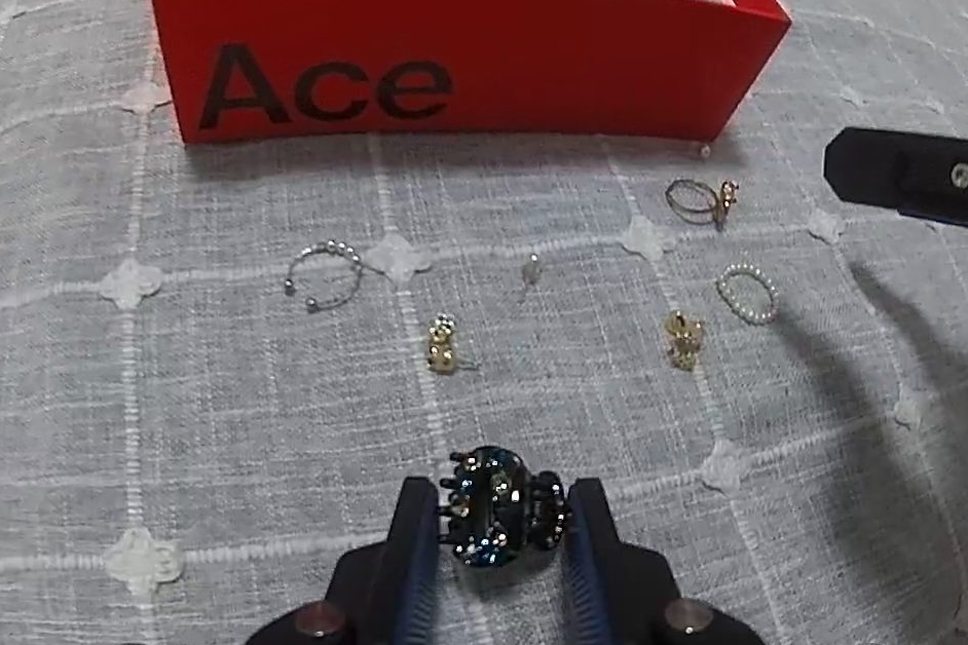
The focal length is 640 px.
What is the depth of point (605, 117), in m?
0.189
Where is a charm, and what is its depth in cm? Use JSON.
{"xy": [700, 198], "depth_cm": 19.1}
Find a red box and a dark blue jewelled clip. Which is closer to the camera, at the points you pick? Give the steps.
Red box: at (525, 73), depth ~ 16.6 cm
Dark blue jewelled clip: at (499, 516), depth ~ 11.4 cm
Depths: 11.4 < 16.6
Closer: dark blue jewelled clip
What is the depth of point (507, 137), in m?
0.188
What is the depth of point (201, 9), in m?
0.124
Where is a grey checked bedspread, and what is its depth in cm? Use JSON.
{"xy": [10, 413], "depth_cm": 12.0}
